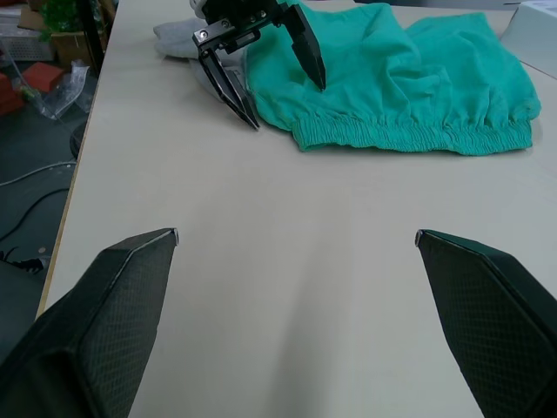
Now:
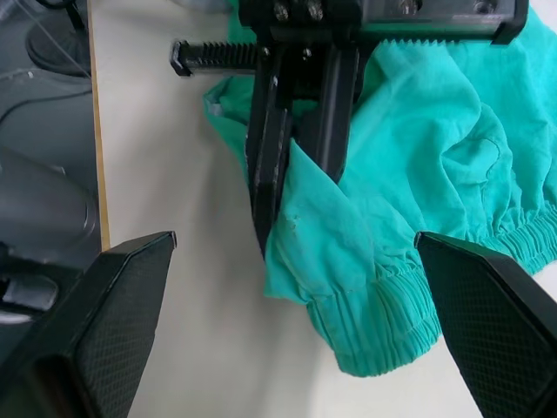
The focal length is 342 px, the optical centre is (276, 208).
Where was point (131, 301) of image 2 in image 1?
on the gripper
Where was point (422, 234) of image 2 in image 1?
on the gripper
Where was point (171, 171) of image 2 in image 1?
hidden
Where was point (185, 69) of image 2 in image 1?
moved
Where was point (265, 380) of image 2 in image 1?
out of view
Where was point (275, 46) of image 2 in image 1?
moved
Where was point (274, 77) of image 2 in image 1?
moved
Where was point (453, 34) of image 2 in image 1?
moved
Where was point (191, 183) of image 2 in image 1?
hidden
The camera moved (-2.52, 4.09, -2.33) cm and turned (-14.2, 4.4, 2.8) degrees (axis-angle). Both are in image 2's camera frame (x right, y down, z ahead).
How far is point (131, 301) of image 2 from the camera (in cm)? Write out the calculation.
In image 1: it moves with the camera, so can't triangulate
Depth by eye ≈ 7.3 cm
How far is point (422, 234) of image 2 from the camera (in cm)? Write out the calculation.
In image 1: it moves with the camera, so can't triangulate
Depth by eye ≈ 9.7 cm
